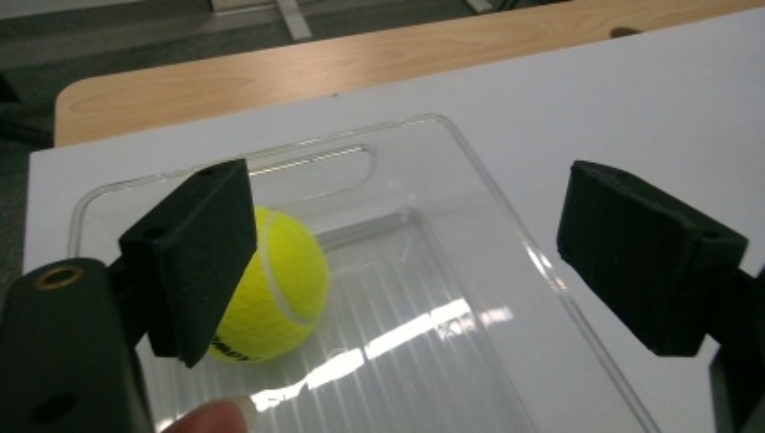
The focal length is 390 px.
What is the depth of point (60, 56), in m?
1.328
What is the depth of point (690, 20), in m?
0.464
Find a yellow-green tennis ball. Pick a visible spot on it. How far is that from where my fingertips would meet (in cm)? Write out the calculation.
Where the fingertips would meet: at (399, 199), depth ≈ 10.8 cm
Yellow-green tennis ball: at (275, 309), depth ≈ 14.8 cm
Ahead = object depth - fingertip depth = 14.8 - 10.8 = 4.0 cm
Right of the fingertips ≈ -4.5 cm
Down from the fingertips ≈ 4.0 cm
Distance = √(ahead² + right² + down²) = √(4.0² + (-4.5)² + 4.0²) = 7.2 cm
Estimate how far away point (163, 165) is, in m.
0.257
